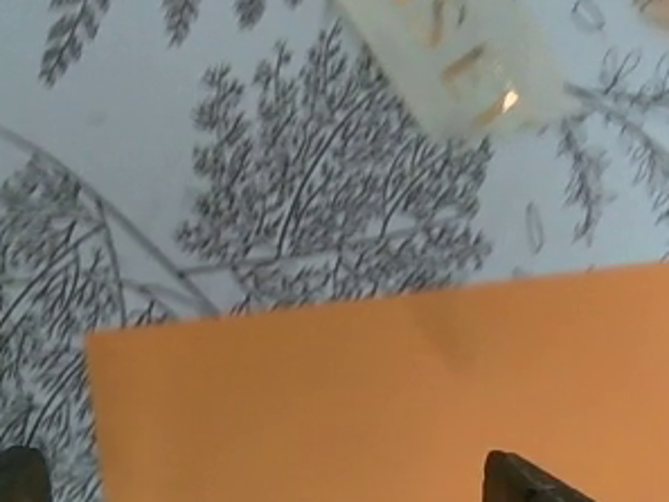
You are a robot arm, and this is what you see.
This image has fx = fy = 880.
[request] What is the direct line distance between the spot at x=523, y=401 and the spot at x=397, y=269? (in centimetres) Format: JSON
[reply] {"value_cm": 4.0}
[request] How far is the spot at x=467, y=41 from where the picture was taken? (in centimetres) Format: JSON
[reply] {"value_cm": 16.2}
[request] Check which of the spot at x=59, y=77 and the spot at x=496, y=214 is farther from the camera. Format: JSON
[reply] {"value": "spot at x=496, y=214"}
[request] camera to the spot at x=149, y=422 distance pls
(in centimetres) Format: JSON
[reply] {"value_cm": 15.2}
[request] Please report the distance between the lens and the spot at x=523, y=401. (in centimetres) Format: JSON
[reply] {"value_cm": 17.7}
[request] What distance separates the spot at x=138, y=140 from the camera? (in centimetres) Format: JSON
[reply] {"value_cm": 14.5}
